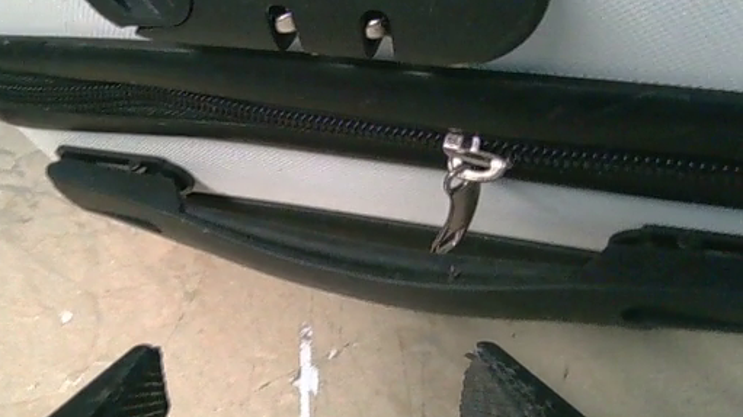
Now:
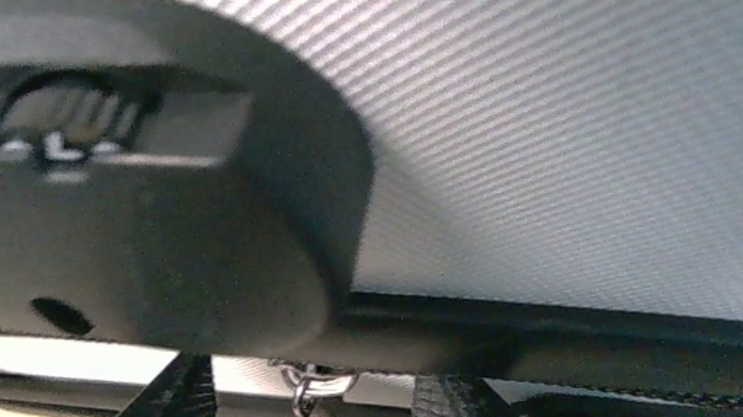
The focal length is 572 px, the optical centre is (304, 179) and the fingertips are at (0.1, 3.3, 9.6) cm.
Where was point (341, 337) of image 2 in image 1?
[503, 102]
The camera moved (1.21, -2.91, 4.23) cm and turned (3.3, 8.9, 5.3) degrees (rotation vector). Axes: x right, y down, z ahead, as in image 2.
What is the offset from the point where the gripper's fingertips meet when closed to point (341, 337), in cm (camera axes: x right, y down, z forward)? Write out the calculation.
In image 1: (503, 102)
Lens distortion: small
With the camera's turn undone = (503, 102) rotated by (-3.3, -8.9, -5.3) degrees = (401, 124)
Disparity in y = 124 − 337 = -213 px
Pixels from centre = 124 − 179 = -55 px
Depth = (focal length × move down − pixels from centre × move ahead) / disparity = (572 × (-2.91) − (-55) × 4.23) / (-213) = (-1664.52 − (-232.65)) / (-213) = -1431.87 / (-213) = 6.7 cm
Right of the camera = (x − centre x) × depth / focal length = (341 − 304) × 6.7 / 572 = 0.4 cm
Down from the camera = (y − centre y) × depth / focal length = (337 − 179) × 6.7 / 572 = 1.9 cm
From the fingertips = (right, down, depth) − fingertips = (0.4, 1.9, 6.7) − (0.1, 3.3, 9.6) = (0.3, -1.4, -2.9) cm
Between the fingers? no
